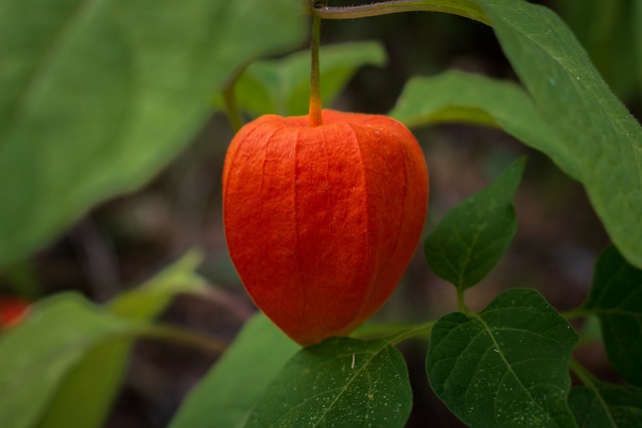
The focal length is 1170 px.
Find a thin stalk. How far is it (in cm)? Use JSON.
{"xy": [233, 99], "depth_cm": 25.2}
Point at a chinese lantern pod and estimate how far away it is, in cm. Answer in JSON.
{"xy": [323, 217], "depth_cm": 21.5}
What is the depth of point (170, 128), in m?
0.174
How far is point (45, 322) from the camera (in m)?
0.367
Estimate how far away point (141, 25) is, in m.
0.178
